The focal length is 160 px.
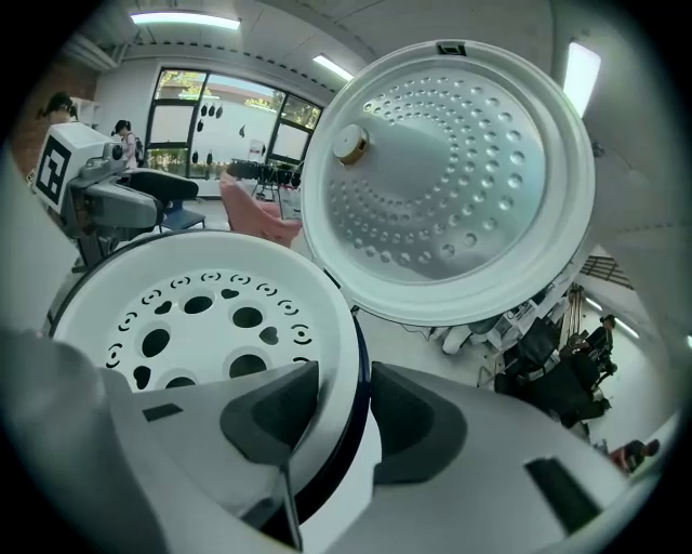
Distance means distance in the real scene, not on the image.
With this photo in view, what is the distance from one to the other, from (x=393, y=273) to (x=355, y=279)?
0.120 ft

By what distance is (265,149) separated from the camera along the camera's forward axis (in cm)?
269.5

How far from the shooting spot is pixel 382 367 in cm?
9.6

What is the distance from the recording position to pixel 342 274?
159 millimetres

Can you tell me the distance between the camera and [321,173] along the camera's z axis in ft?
0.577

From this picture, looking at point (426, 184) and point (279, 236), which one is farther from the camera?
point (279, 236)

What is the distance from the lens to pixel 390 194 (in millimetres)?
126

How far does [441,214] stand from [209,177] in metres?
4.242

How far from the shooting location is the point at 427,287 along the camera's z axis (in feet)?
0.370

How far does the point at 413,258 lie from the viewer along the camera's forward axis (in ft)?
0.394

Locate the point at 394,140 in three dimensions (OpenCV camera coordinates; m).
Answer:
(0.042, -0.124, 0.112)

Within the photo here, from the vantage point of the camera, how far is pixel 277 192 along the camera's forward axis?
8.933 feet

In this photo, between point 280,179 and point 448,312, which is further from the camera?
point 280,179

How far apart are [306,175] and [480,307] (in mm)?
224

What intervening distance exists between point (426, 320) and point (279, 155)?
4356 mm

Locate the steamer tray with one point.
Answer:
(207, 315)

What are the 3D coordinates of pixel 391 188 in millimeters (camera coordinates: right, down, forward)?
(39, -79, 124)

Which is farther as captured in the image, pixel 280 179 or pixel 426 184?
pixel 280 179
